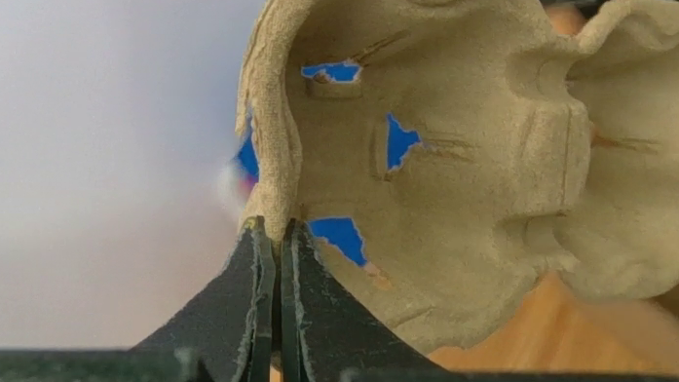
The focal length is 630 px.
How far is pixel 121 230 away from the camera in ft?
2.474

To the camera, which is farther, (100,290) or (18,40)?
(100,290)

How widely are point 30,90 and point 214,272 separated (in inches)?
14.73

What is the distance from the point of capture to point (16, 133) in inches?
24.57

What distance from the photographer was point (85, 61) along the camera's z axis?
655 mm

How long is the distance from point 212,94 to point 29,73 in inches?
9.22

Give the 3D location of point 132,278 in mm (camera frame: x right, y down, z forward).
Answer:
(-263, 111, 789)

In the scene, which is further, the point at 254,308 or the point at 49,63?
the point at 49,63

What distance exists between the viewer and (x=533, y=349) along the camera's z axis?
65.7 cm

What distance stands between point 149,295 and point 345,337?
783 millimetres

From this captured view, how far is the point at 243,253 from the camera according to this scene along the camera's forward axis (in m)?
0.119

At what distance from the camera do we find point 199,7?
2.417 feet

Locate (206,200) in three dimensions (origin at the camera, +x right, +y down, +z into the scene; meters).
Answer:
(-0.180, 0.012, 0.836)

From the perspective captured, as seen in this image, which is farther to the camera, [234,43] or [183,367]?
[234,43]

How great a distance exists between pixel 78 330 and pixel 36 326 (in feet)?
0.180

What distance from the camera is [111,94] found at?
68.8cm

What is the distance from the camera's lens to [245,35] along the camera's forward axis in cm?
79.9

